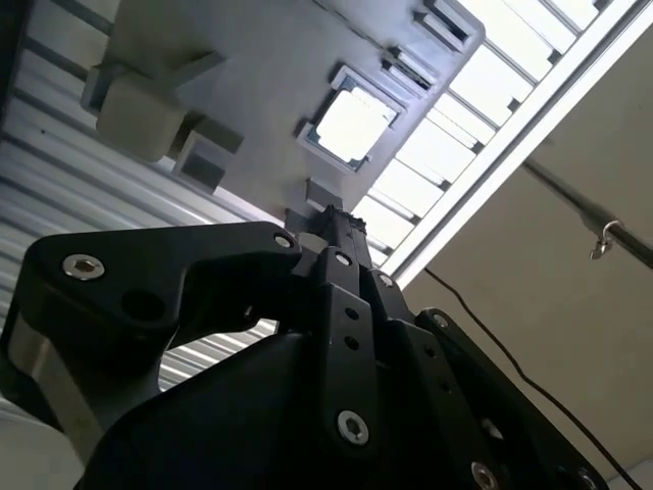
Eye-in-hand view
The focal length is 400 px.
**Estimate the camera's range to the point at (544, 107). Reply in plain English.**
The point at (544, 107) has a depth from the camera of 313 mm.

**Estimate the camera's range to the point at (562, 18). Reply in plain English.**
The point at (562, 18) has a depth from the camera of 279 mm.

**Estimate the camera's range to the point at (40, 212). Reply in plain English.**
The point at (40, 212) has a depth from the camera of 350 mm.

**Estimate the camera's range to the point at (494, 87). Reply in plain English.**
The point at (494, 87) has a depth from the camera of 302 mm.

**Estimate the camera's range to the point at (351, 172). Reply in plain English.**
The point at (351, 172) has a depth from the camera of 317 mm.

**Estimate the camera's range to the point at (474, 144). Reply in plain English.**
The point at (474, 144) has a depth from the camera of 326 mm.

